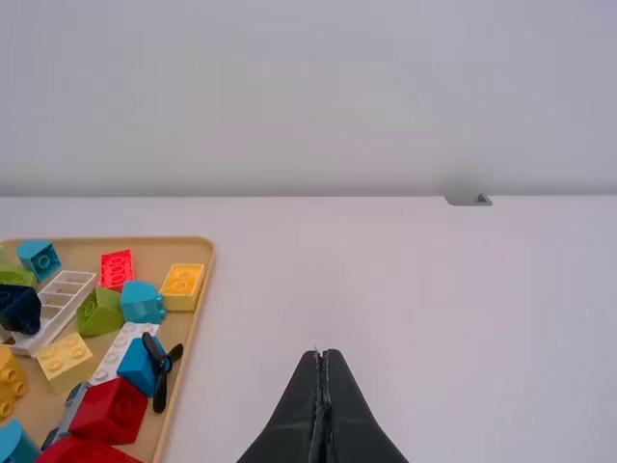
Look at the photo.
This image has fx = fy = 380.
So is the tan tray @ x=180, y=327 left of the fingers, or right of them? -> left
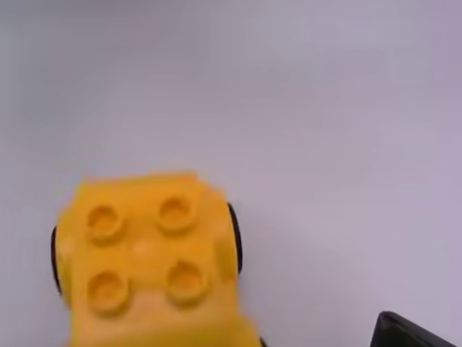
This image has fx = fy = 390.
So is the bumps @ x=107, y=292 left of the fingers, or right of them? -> left
